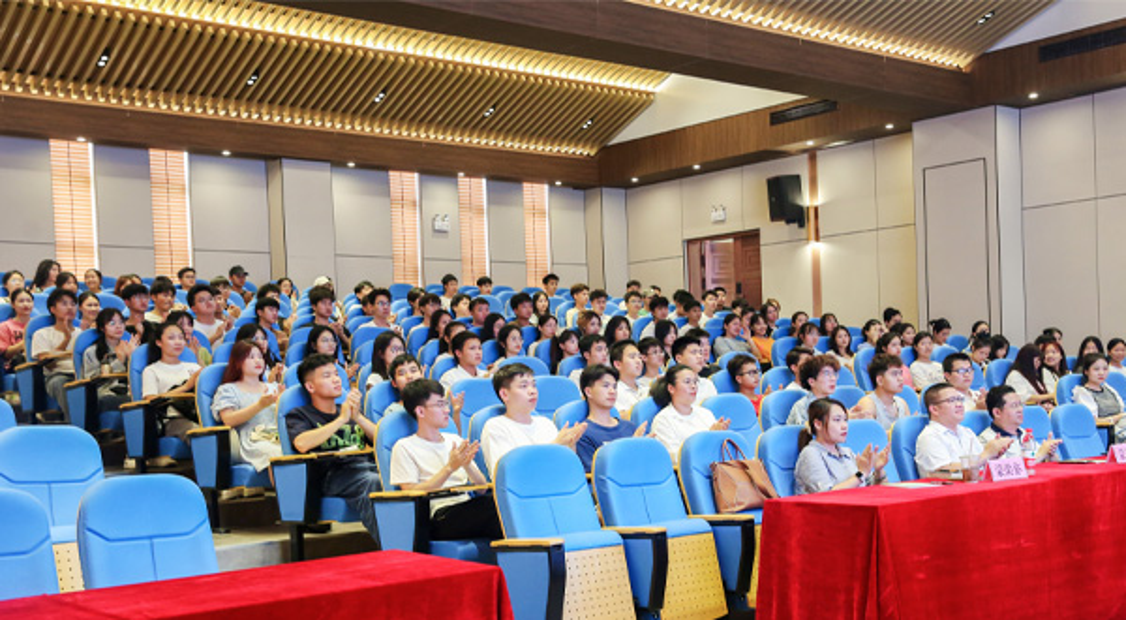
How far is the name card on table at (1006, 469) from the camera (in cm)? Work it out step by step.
Endpoints: (984, 476), (1028, 473)
Physical size ≈ 15.5 cm
Size in the image = √((1028 - 984)² + (476 - 473)²) = 44 px
Focal length ≈ 1110 px
Distance from the camera = focal length × physical size / size in the image = 1110 × 15.5 / 44 = 391.0 cm
